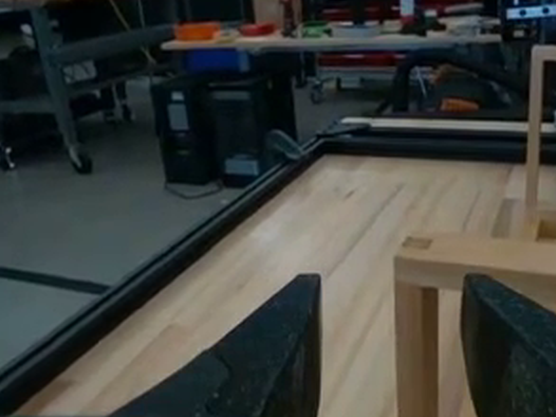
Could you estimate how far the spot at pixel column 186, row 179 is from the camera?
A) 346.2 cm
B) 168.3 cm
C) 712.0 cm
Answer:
A
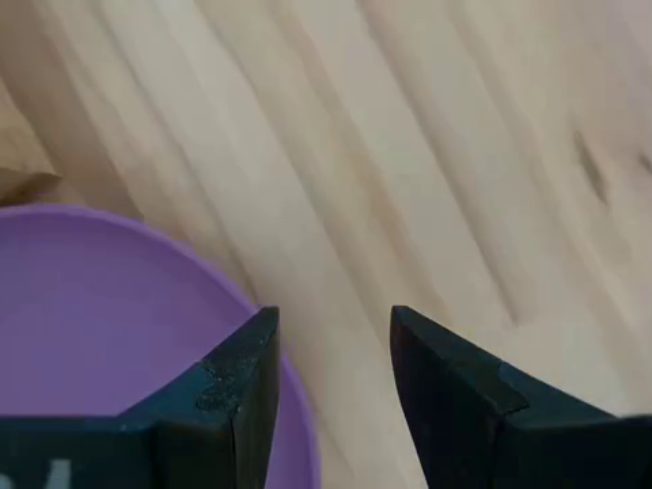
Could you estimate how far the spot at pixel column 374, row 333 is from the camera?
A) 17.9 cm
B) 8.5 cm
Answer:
A
